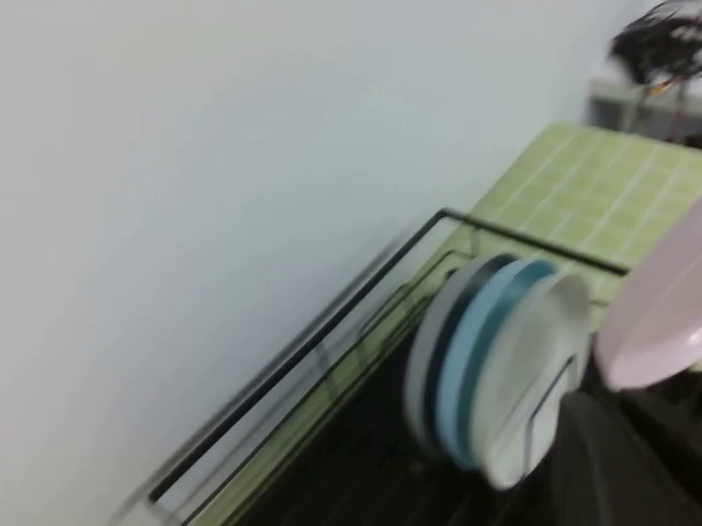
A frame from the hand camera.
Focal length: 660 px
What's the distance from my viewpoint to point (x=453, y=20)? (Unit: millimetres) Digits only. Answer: 665
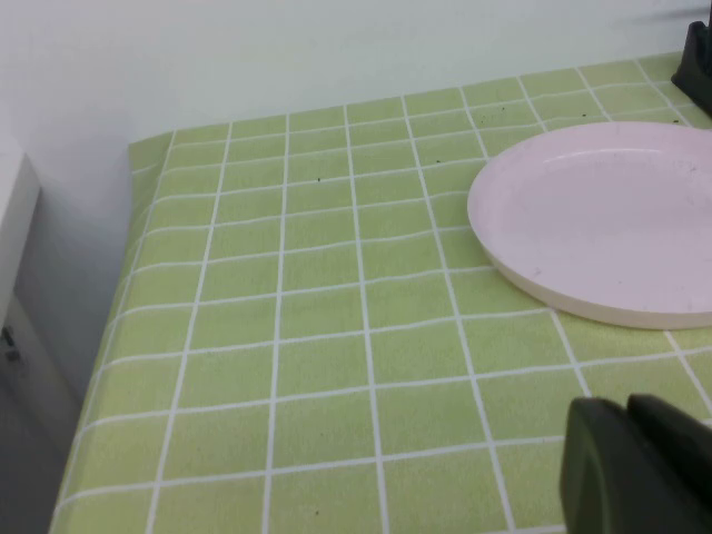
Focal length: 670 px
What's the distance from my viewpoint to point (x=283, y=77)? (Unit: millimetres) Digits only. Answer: 600
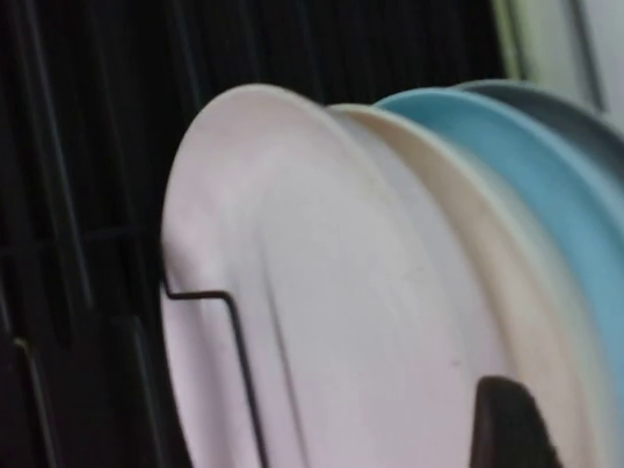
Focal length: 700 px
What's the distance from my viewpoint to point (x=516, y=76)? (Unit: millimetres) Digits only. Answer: 410
